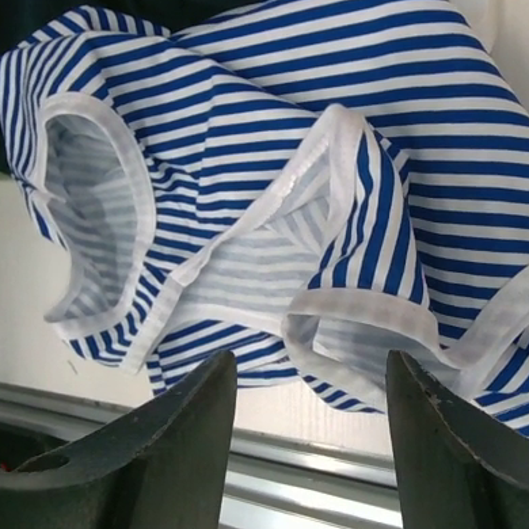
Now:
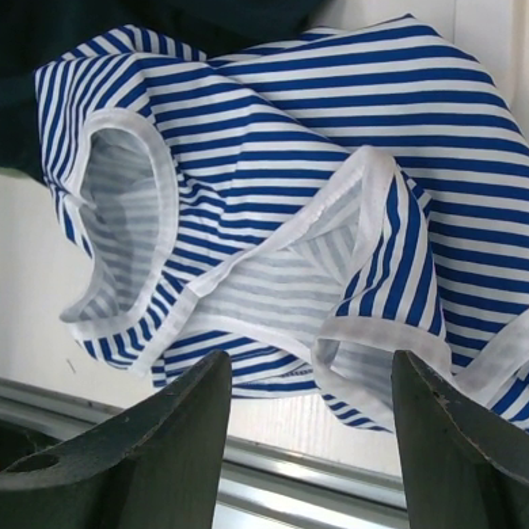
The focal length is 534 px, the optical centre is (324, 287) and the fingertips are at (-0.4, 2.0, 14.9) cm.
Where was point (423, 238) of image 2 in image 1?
[399, 198]
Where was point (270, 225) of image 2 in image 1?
[245, 204]
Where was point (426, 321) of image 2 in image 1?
[405, 288]
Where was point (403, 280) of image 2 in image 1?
[378, 245]
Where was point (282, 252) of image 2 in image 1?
[261, 232]
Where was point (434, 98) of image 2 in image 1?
[404, 46]
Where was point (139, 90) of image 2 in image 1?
[92, 71]
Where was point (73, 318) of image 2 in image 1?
[58, 317]
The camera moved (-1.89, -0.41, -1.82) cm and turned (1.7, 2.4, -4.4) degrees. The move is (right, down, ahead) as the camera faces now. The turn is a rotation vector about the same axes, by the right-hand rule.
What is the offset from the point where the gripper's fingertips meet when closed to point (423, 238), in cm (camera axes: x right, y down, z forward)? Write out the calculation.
Match in image 1: (399, 198)
Lens distortion: small
Corrected for the turn = (399, 198) rotated by (-1.7, -2.4, 4.4) degrees = (382, 220)
Parallax in x = 382 − 423 = -41 px
Pixels from centre = 382 − 324 = 58 px
Depth = (focal length × move right − pixels from centre × move ahead) / parallax = (534 × (-1.89) − 58 × (-1.82)) / (-41) = (-1009.26 − (-105.56)) / (-41) = -903.7 / (-41) = 22.0 cm
Right of the camera = (x − centre x) × depth / focal length = (423 − 324) × 22.0 / 534 = 4.1 cm
Down from the camera = (y − centre y) × depth / focal length = (238 − 287) × 22.0 / 534 = -2.0 cm
Offset = (right, down, depth) − fingertips = (4.1, -2.0, 22.0) − (-0.4, 2.0, 14.9) = (4.5, -4.0, 7.1) cm
If I closed now, would that point be between the fingertips? no
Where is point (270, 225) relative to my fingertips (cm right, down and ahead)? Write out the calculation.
Match in image 1: (245, 204)
Lens distortion: small
Corrected for the turn = (245, 204) rotated by (-1.7, -2.4, 4.4) degrees = (228, 213)
Parallax in x = 228 − 270 = -42 px
Pixels from centre = 228 − 324 = -96 px
Depth = (focal length × move right − pixels from centre × move ahead) / parallax = (534 × (-1.89) − (-96) × (-1.82)) / (-42) = (-1009.26 − 174.72) / (-42) = -1183.98 / (-42) = 28.2 cm
Right of the camera = (x − centre x) × depth / focal length = (270 − 324) × 28.2 / 534 = -2.9 cm
Down from the camera = (y − centre y) × depth / focal length = (225 − 287) × 28.2 / 534 = -3.3 cm
Offset = (right, down, depth) − fingertips = (-2.9, -3.3, 28.2) − (-0.4, 2.0, 14.9) = (-2.5, -5.3, 13.3) cm
If I closed now, would that point be between the fingertips? no
